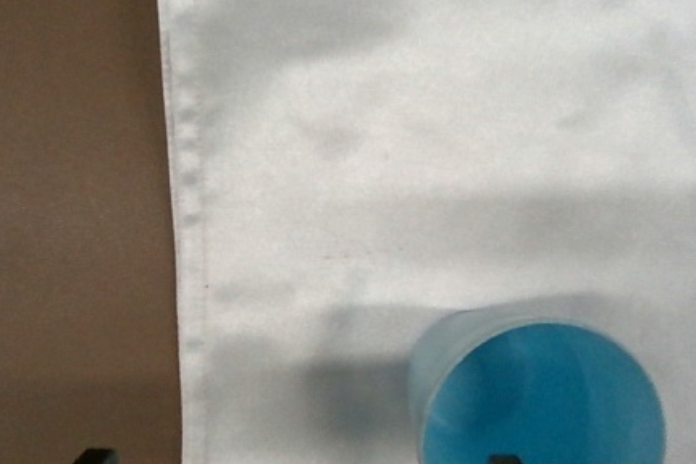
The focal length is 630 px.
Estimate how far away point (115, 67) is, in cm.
25.8
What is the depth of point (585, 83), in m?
0.27
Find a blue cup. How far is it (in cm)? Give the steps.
Location: (543, 392)
Opposite edges: (418, 436), (661, 409)
Span in the image = sqrt((661 - 418)**2 + (436 - 409)**2) = 244 px
Real span ~ 9.5 cm
Depth = focal length * real span / span in the image = 630 * 9.5 / 244 = 24.5 cm
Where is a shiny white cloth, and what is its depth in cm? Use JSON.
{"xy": [575, 102], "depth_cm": 26.6}
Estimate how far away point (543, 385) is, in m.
0.26
